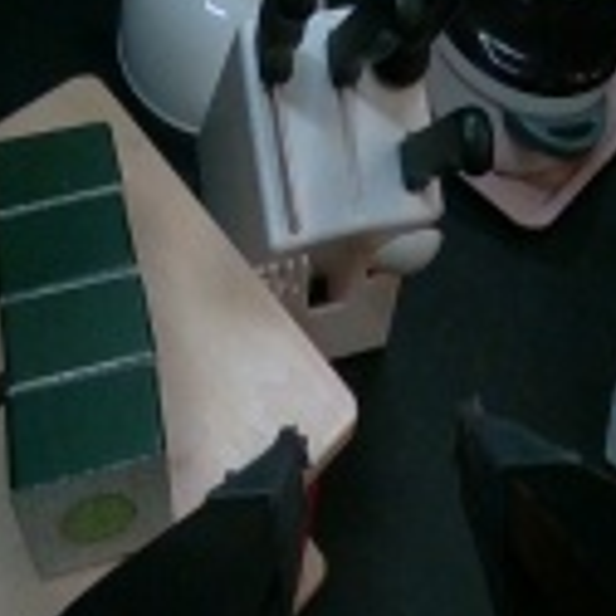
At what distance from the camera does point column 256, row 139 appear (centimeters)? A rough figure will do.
About 31 cm.

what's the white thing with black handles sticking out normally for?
It's a knife block, used to store kitchen knives.

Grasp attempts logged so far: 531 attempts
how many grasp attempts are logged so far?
531 attempts are logged so far.

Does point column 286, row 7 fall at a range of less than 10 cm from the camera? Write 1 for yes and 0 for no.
0

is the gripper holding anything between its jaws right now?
No, the space between the jaws is empty.

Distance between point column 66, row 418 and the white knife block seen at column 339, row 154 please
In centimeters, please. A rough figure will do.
About 14 cm.

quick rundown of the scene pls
A light wooden board on a dark surface has a green-topped item with pale dividing lines on it. Next to it is a white block with black-handled knives, and part of a rounded white object and a dark, shiny rounded item show at the top. Two dark gripper jaws come in from the bottom.

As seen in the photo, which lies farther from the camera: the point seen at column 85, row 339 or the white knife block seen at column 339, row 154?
The white knife block.

